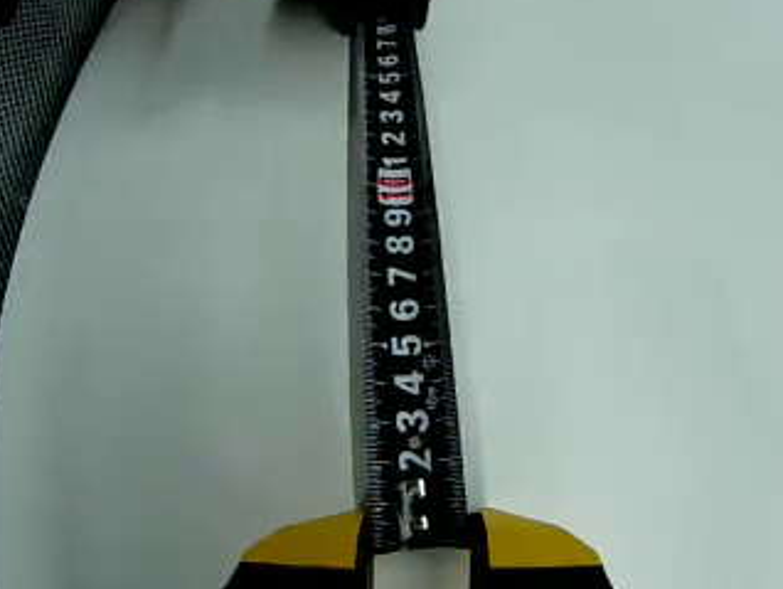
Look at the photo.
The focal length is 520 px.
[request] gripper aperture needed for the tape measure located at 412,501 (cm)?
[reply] 2.1 cm
